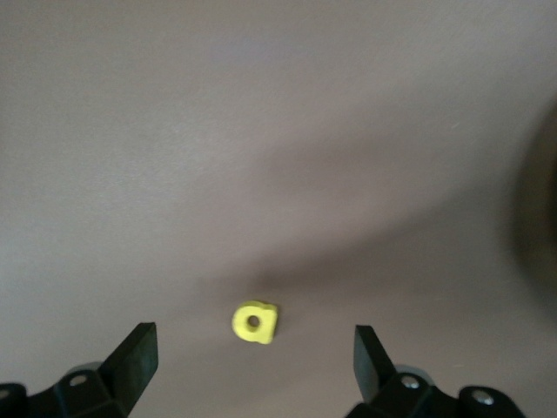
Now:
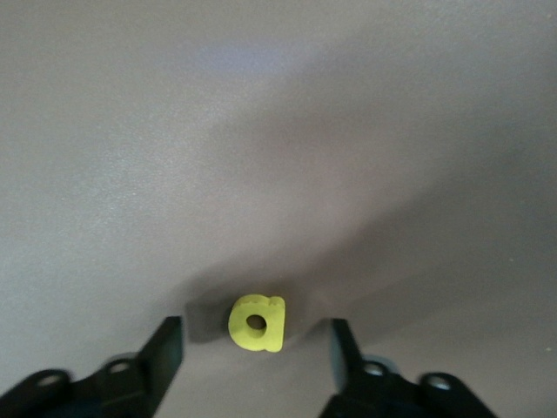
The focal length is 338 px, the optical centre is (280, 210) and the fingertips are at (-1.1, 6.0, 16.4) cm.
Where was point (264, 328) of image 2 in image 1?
[259, 325]
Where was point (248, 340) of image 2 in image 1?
[245, 333]
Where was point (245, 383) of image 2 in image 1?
[239, 365]
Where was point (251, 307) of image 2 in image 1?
[251, 310]
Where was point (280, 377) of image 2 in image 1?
[267, 362]
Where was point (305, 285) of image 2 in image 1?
[299, 289]
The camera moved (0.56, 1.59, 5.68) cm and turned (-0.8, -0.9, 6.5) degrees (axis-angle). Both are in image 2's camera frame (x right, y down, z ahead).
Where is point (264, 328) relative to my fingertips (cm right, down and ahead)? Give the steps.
In image 1: (259, 325)
Lens distortion: small
With the camera's turn undone = (259, 325) rotated by (0.8, 0.9, -6.5) degrees = (277, 321)
Shift in x = 277 − 264 = 13 px
Pixels from centre = 277 − 280 = -3 px
Depth = (focal length × move right − pixels from centre × move ahead) / shift = (338 × 0.56 − (-3) × 5.68) / 13 = (189.28 − (-17.04)) / 13 = 206.32 / 13 = 15.9 cm
Right of the camera = (x − centre x) × depth / focal length = (264 − 280) × 15.9 / 338 = -0.8 cm
Down from the camera = (y − centre y) × depth / focal length = (328 − 210) × 15.9 / 338 = 5.6 cm
Offset = (right, down, depth) − fingertips = (-0.8, 5.6, 15.9) − (-1.1, 6.0, 16.4) = (0.3, -0.4, -0.5) cm
Between the fingers? yes
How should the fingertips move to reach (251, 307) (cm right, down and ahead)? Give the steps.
In image 1: (251, 310)
Lens distortion: small, but there's too little parallax to triangulate reliably
Estimated depth ≈ 14.9 cm
Right of the camera = (x − centre x) × depth / focal length = (251 − 280) × 14.9 / 338 = -1.3 cm
Down from the camera = (y − centre y) × depth / focal length = (307 − 210) × 14.9 / 338 = 4.3 cm
Offset = (right, down, depth) − fingertips = (-1.3, 4.3, 14.9) − (-1.1, 6.0, 16.4) = (-0.2, -1.7, -1.5) cm
Between the fingers? no
